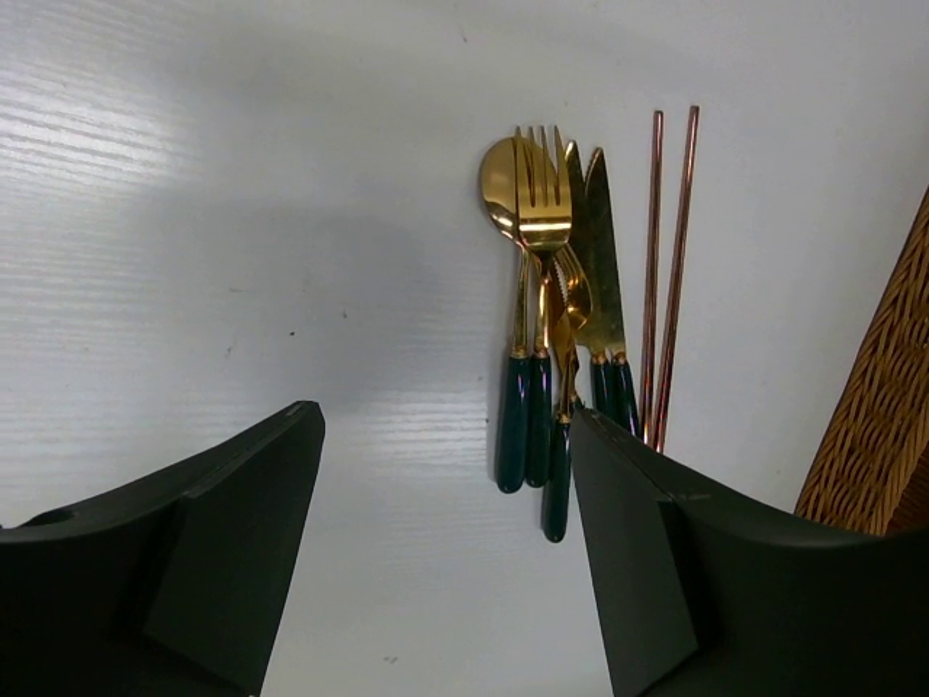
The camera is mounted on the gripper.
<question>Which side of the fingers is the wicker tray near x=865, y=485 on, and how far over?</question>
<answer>28.8 centimeters to the right, approximately.</answer>
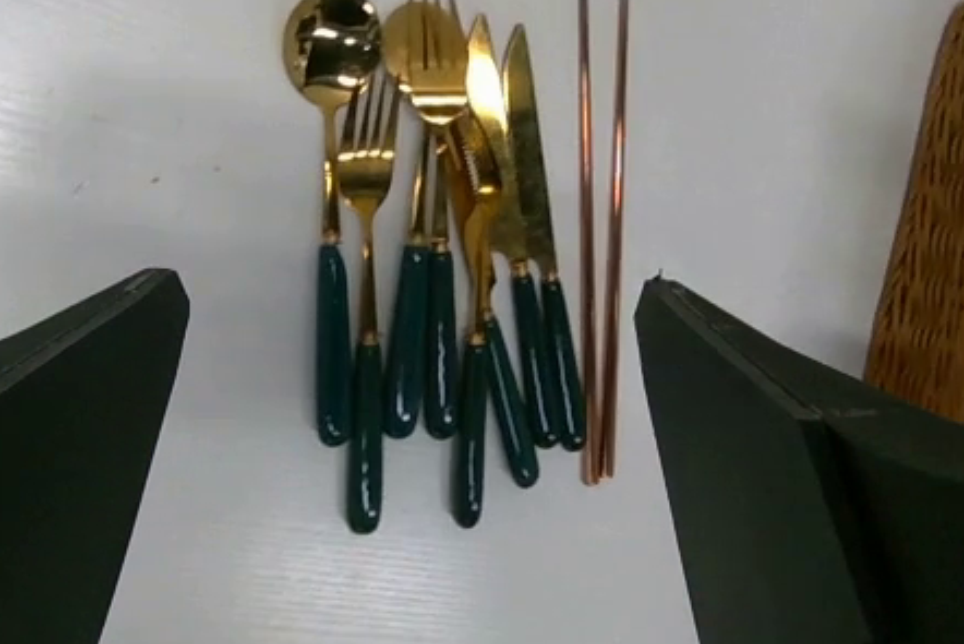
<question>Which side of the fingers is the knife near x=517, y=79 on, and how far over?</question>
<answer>4.0 centimeters to the right, approximately.</answer>
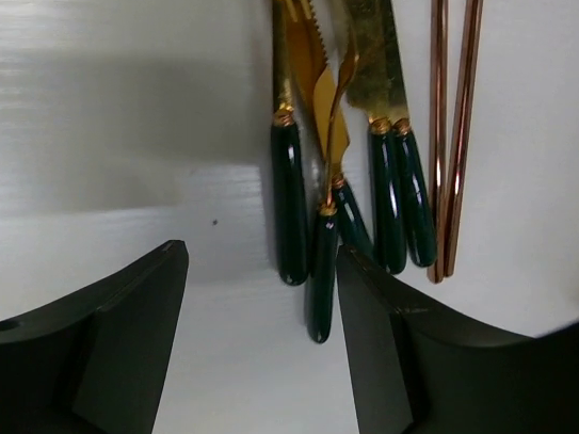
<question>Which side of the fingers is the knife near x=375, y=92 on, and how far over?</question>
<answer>4.5 centimeters to the right, approximately.</answer>
